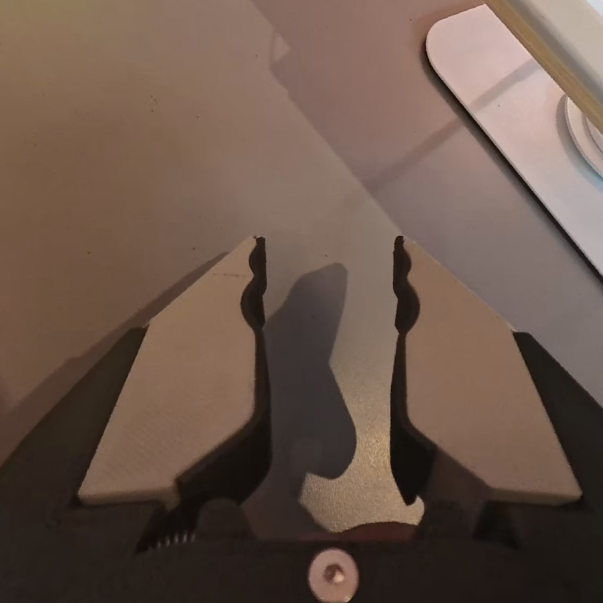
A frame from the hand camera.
### How far into the scene is the surface at (88, 496), counting from the camera in centimeters? Leave out the unit.
6.6

### What depth does the camera see the matte grey table at (40, 101) at in centimeters? Leave out the unit.
17.2

### At what distance from the camera does the surface at (14, 150) appear in centimeters? Leave out the unit.
16.5

### Looking at this photo, what's the depth of the surface at (445, 495) in centimeters? Leave out the unit.
6.9

### I'm trying to figure out if the surface at (126, 80) or the surface at (161, 433) is closer to the camera. Which?
surface at (161, 433)

